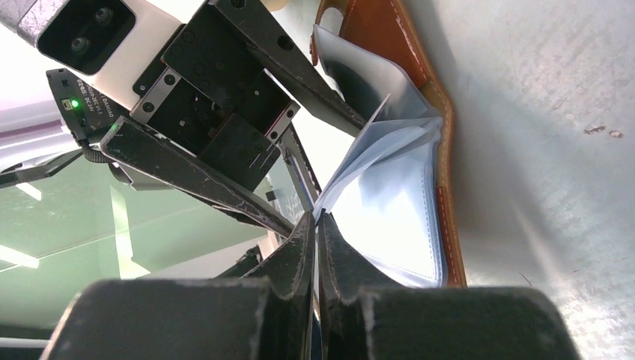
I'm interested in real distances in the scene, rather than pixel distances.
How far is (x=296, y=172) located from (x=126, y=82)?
32.5 cm

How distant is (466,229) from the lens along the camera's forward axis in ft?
0.463

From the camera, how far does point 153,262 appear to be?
2023 millimetres

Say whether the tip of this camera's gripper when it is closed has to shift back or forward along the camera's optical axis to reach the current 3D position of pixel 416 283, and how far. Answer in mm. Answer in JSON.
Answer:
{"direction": "forward", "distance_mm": 26}

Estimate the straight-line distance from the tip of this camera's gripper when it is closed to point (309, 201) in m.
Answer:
0.315

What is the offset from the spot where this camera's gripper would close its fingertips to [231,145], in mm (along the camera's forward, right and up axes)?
(61, -56, 40)

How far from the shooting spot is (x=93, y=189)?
1.539m

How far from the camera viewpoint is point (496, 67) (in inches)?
3.99

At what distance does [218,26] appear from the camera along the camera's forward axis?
7.07 inches

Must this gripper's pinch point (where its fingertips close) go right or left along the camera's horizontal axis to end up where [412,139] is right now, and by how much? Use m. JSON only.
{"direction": "right", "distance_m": 0.041}

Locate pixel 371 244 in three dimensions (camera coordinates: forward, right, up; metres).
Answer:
(0.207, 0.032, -0.041)

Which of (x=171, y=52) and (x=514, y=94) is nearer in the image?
(x=514, y=94)

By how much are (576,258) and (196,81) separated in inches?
7.45

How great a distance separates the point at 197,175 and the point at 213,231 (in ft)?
6.484

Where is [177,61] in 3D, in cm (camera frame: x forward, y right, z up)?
(17.4, -7.8, 6.4)

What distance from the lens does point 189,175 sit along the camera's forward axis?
6.96 inches

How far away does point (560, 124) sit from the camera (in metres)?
0.087

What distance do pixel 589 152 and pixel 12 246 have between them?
2.197 meters

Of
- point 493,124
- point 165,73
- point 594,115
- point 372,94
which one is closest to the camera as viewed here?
point 594,115

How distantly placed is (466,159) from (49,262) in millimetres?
2242

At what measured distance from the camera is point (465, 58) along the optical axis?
0.370 feet

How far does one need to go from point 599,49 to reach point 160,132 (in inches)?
7.80

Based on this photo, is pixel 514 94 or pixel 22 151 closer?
pixel 514 94

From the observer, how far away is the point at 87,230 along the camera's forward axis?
167.4cm

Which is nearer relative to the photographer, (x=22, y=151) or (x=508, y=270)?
(x=508, y=270)

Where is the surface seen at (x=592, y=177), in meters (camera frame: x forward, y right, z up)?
(0.084, 0.071, 0.001)

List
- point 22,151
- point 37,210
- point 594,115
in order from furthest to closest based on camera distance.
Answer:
1. point 37,210
2. point 22,151
3. point 594,115
